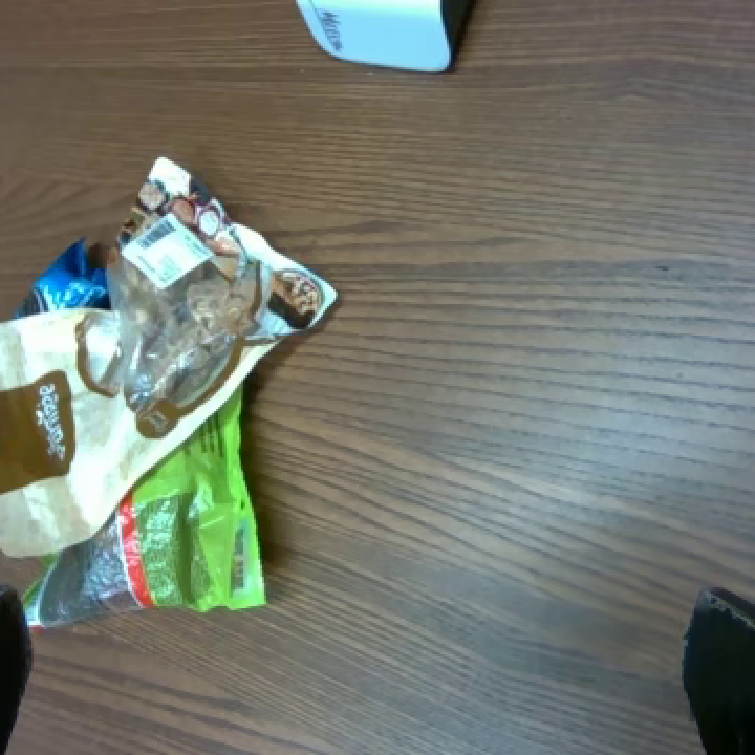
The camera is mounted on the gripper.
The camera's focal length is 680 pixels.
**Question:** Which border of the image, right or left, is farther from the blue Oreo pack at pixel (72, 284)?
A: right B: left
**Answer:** A

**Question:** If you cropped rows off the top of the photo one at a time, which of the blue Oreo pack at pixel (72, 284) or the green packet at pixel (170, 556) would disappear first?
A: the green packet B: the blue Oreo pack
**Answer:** B

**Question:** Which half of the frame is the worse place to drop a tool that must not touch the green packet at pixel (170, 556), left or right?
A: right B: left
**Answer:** B

